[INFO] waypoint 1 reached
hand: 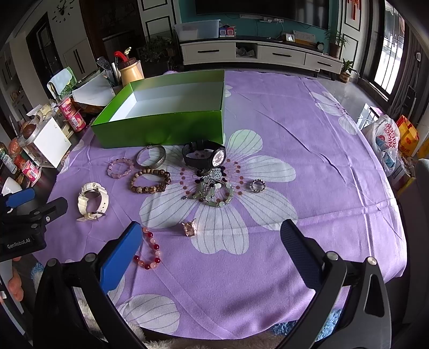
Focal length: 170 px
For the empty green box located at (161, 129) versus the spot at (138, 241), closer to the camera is the spot at (138, 241).
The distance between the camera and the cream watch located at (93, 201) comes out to 0.25 metres.
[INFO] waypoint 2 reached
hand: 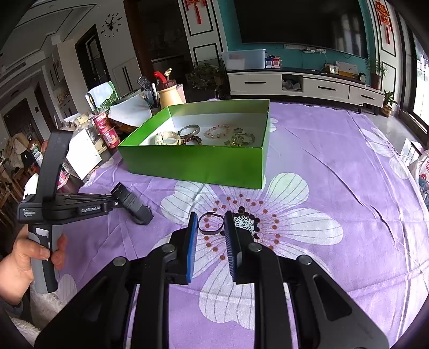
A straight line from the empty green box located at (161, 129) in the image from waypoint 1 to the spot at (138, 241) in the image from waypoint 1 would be 0.22 metres long.
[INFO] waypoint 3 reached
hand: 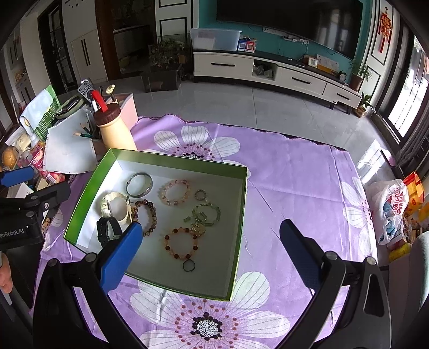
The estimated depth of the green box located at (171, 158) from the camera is 0.28 metres.
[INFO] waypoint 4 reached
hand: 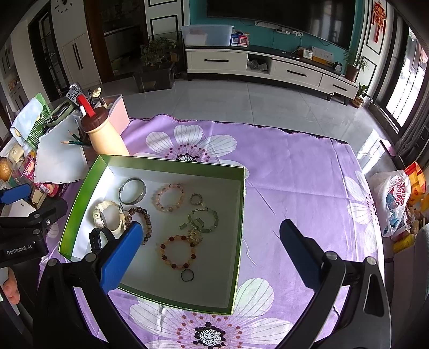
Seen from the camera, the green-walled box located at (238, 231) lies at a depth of 0.20 metres.
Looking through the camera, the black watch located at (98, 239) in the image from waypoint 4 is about 0.18 metres away.
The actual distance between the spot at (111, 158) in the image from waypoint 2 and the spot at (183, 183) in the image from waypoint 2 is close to 0.29 metres.
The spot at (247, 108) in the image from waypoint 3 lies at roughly 1.32 metres from the camera.
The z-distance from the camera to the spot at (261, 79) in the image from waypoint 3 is 1.44 metres.
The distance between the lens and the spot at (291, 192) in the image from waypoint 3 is 0.32 metres.
